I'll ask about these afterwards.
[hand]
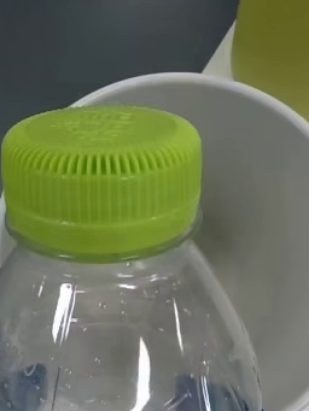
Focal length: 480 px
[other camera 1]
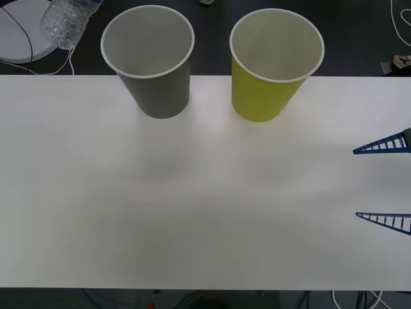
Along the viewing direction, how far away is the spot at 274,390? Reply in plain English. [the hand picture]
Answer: The camera is 27 cm from the spot at 274,390.
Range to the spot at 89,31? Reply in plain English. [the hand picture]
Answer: Around 138 cm.
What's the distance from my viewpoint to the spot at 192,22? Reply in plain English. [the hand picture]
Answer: I'd say 138 cm.
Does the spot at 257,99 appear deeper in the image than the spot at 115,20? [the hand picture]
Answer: No.
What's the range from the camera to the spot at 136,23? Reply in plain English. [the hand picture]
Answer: Roughly 138 cm from the viewpoint.
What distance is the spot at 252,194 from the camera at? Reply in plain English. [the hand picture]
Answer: That's 37 cm.
